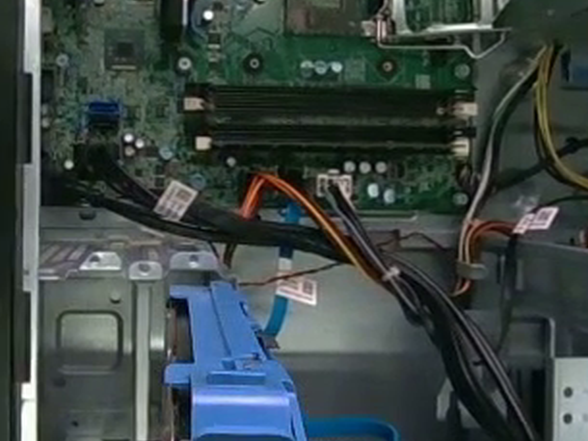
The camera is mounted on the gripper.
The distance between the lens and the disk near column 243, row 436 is 128 millimetres.
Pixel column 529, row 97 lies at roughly 459 millimetres from the camera.
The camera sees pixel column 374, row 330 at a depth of 465 millimetres.
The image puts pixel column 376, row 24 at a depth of 430 millimetres.
